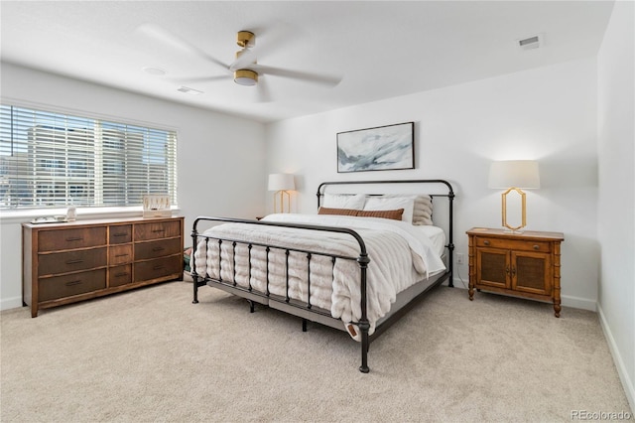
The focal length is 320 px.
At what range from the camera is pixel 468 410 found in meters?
1.65

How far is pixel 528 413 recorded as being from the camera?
1627 millimetres

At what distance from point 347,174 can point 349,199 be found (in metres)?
0.64

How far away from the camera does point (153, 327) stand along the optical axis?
8.86ft

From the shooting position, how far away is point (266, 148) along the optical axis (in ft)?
19.5

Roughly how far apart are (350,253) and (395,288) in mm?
464

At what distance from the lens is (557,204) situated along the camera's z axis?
324cm

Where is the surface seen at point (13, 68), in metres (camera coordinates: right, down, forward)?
(-3.08, -1.45, 3.19)

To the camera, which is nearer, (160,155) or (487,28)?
(487,28)

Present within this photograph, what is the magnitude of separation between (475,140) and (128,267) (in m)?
4.33

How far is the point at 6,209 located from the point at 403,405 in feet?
13.4

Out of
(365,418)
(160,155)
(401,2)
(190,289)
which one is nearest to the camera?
(365,418)

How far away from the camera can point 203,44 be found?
8.94ft

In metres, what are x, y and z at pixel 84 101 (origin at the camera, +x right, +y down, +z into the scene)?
(-2.72, -1.28, 3.69)

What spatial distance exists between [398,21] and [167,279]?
3793mm

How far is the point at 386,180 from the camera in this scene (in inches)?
175

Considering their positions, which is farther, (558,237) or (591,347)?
(558,237)

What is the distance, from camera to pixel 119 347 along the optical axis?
2.35 metres

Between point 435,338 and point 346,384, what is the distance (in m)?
0.95

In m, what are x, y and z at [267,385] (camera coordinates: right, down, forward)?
(-0.30, 1.04, 1.88)

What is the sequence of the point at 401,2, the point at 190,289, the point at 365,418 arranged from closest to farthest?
the point at 365,418 → the point at 401,2 → the point at 190,289

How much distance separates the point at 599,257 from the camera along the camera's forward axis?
293 cm

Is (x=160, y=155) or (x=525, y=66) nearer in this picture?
(x=525, y=66)
